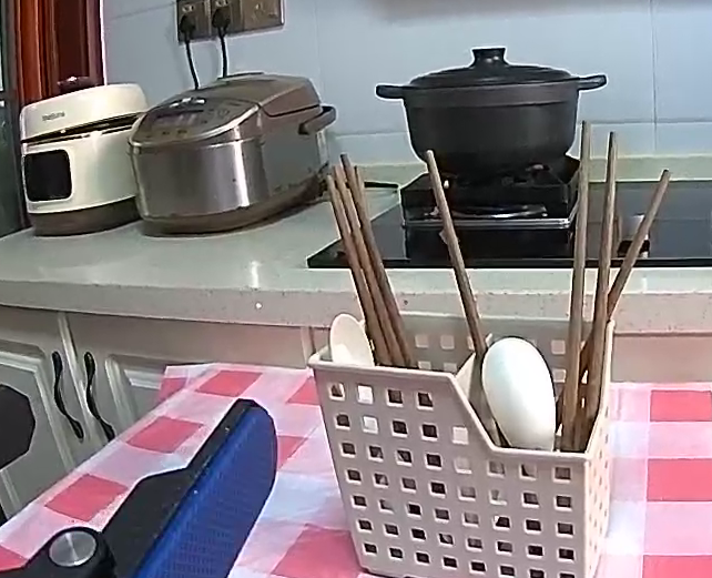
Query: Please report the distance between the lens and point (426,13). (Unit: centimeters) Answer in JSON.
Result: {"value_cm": 113.6}
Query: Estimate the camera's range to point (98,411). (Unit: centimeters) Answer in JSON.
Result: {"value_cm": 90.9}
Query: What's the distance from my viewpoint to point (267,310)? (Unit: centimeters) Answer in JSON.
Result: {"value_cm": 70.7}
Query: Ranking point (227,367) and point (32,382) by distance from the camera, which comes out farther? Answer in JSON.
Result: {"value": "point (32,382)"}
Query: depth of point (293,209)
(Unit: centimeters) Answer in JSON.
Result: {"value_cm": 111.1}
